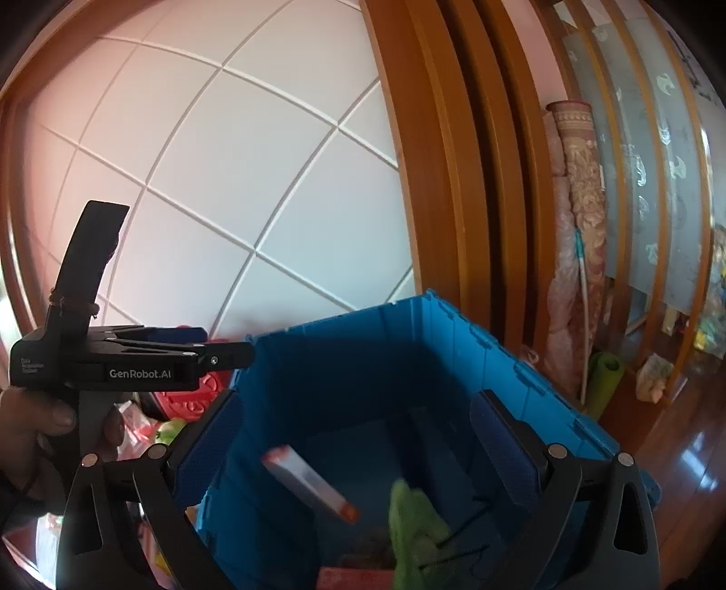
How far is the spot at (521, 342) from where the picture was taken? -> Roughly 0.841 m from the viewpoint.
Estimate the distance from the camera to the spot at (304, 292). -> It's 0.811 m away.
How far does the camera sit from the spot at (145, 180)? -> I'd estimate 0.592 m.
